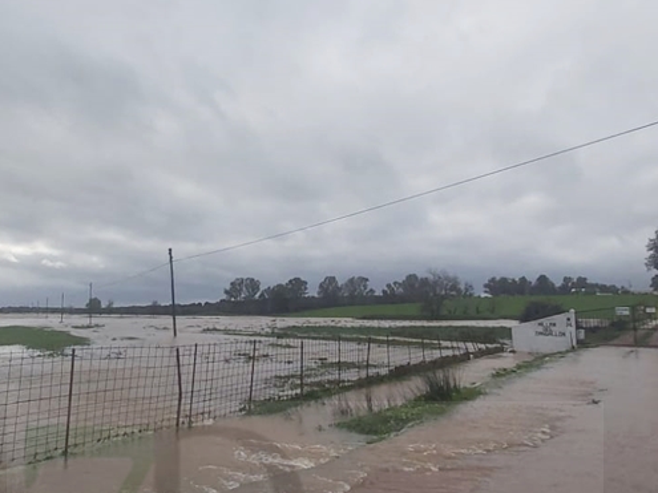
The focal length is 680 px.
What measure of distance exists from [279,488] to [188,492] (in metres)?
0.97

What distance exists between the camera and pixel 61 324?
69963mm

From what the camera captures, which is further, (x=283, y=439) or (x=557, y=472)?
(x=283, y=439)

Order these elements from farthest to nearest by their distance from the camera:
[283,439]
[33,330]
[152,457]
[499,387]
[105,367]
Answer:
[33,330] > [105,367] > [499,387] > [283,439] > [152,457]

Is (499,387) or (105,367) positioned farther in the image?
(105,367)

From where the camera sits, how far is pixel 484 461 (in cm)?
854

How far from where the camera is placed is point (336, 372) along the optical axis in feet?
63.4

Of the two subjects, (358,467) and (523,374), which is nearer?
(358,467)

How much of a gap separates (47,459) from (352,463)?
3.88 meters

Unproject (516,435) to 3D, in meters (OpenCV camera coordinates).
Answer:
(2.88, 2.96, 10.47)

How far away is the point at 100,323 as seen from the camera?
7418cm

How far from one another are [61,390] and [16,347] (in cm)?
2025

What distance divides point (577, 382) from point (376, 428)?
386 inches

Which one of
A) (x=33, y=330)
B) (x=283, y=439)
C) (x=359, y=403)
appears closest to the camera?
(x=283, y=439)

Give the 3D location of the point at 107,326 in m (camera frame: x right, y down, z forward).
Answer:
(-21.62, 7.93, 64.80)

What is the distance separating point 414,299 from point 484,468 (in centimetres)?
7062

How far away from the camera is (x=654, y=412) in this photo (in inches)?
504

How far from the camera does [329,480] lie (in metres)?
7.40

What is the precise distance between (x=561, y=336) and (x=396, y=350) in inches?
344

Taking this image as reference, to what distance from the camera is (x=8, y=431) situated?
10.4 metres

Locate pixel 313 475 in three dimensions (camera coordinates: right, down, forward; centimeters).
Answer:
(-19, 267, 766)

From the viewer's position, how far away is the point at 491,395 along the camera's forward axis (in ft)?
50.8

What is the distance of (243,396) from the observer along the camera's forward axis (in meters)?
14.5
